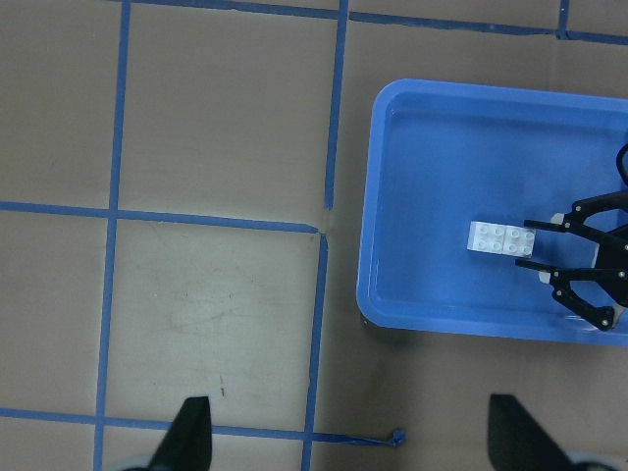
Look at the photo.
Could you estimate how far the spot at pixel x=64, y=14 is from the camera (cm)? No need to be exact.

51

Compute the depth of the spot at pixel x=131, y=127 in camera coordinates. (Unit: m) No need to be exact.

0.52

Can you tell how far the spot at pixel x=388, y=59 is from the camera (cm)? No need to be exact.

51

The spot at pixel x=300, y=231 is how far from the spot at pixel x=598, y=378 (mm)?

386

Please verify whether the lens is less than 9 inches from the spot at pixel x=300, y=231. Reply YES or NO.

NO.

